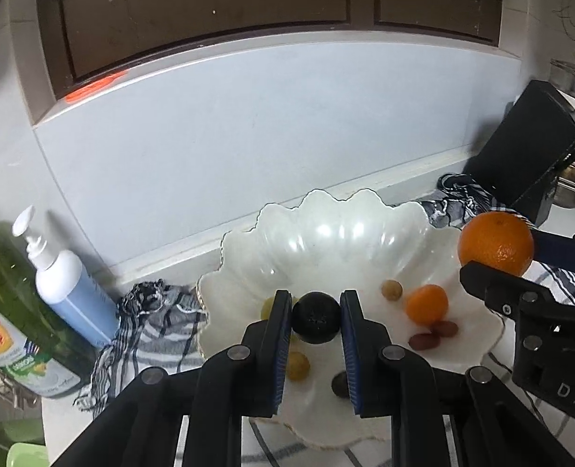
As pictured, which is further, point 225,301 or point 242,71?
point 225,301

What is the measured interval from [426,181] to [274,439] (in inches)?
16.37

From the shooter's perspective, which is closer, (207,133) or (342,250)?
(207,133)

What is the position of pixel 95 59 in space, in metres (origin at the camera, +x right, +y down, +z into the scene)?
(-0.207, -0.178, 0.210)

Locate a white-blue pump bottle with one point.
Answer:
[67, 281]

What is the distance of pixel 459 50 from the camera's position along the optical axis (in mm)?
301

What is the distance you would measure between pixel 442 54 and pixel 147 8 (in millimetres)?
372

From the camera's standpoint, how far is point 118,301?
0.297m

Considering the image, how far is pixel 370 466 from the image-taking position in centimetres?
17.9

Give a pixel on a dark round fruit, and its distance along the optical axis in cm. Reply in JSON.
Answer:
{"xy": [316, 317], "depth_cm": 11.5}

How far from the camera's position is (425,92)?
329 mm

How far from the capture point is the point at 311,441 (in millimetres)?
154

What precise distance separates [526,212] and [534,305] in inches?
15.44

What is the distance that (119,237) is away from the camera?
284 mm

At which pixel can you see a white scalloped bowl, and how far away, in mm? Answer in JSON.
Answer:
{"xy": [333, 226], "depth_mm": 344}

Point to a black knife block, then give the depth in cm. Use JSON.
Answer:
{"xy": [524, 151], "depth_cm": 30.3}

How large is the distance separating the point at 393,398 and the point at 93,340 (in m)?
0.325

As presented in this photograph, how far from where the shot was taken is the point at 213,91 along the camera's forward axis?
23.6cm

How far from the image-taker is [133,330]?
283mm

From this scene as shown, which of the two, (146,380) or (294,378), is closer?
(146,380)

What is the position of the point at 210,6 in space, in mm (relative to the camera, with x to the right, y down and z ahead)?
(-89, -239, 228)
